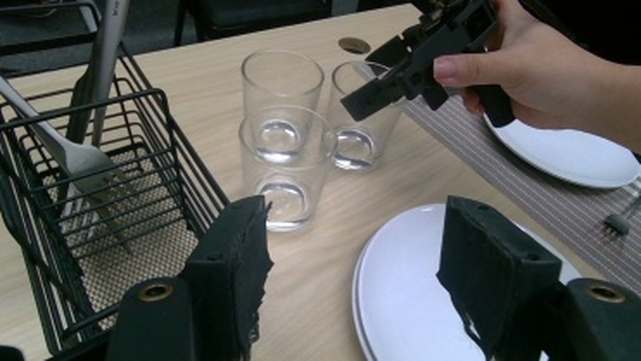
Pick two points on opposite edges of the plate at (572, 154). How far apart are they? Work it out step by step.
Real size ≈ 17.1 cm
Edge pixels: (499, 138), (638, 172)
Size in the image = sqrt((638 - 499)^2 + (172 - 138)^2) = 143 px
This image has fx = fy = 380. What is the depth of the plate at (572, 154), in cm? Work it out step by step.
Distance = focal length * real size / size in the image = 380 * 17.1 / 143 = 45.4 cm
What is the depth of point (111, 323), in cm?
25.3
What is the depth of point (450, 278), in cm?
9.8
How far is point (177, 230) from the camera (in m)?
0.31
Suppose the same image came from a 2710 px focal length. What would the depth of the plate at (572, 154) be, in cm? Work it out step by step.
Distance = focal length * real size / size in the image = 2710 * 17.1 / 143 = 324.1 cm
